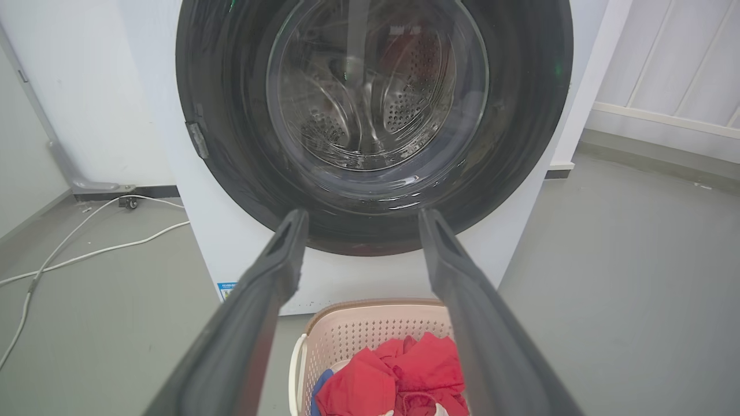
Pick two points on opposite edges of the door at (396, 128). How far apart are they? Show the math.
Actual span ≈ 48.8 cm
Edge pixels: (188, 128), (555, 128)
Apparent span = 555 − 188 = 367 px
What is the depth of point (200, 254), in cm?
81.4
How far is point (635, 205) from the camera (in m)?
1.060
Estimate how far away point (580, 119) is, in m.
1.108
